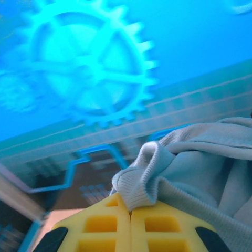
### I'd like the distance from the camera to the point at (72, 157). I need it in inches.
24.3 in

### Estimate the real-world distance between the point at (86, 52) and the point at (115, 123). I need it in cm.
17.5 cm

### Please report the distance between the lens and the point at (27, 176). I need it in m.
0.750 m

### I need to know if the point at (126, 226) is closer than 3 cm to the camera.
no

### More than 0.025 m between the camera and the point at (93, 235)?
yes

